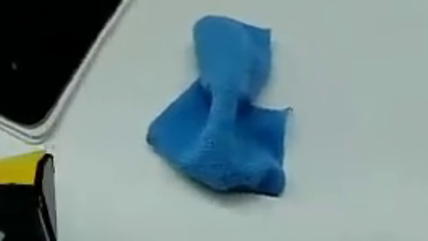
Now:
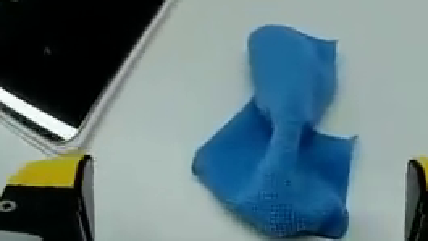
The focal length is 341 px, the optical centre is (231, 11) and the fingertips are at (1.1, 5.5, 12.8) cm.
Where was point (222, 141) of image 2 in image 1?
[172, 115]
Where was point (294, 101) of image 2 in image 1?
[232, 78]
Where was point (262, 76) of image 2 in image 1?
[205, 59]
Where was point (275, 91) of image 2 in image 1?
[215, 70]
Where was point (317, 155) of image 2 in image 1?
[254, 125]
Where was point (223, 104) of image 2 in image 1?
[172, 84]
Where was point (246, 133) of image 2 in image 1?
[192, 107]
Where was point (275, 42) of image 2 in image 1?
[216, 30]
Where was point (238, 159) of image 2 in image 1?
[185, 129]
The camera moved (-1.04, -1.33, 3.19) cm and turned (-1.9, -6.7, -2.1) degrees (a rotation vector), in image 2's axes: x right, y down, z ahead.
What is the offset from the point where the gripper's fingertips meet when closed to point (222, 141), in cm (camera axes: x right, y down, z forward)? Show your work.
Match in image 1: (172, 115)
Lens distortion: small
Without the rotation = (172, 115) rotated by (1.9, 6.7, 2.1) degrees = (209, 100)
Shift in y = 100 − 141 = -41 px
Pixels from centre = 100 − 11 = 89 px
Depth = (focal length × move down − pixels from centre × move ahead) ÷ shift = (341 × (-1.33) − 89 × 3.19) ÷ (-41) = (-453.53 − 283.91) ÷ (-41) = -737.44 ÷ (-41) = 18.0 cm
Right of the camera ≈ -0.6 cm
Down from the camera ≈ 7.3 cm
From the fingertips = (right, down, depth) − fingertips = (-0.6, 7.3, 18.0) − (1.1, 5.5, 12.8) = (-1.7, 1.8, 5.2) cm
If I closed now, would that point be between the fingertips? no
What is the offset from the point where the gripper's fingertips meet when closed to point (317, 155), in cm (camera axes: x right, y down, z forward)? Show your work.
Match in image 1: (254, 125)
Lens distortion: too large to triangulate
Estimated depth ≈ 16.1 cm
Right of the camera ≈ 4.4 cm
Down from the camera ≈ 7.5 cm
From the fingertips = (right, down, depth) − fingertips = (4.4, 7.5, 16.1) − (1.1, 5.5, 12.8) = (3.3, 2.0, 3.3) cm
If I closed now, would that point be between the fingertips? no
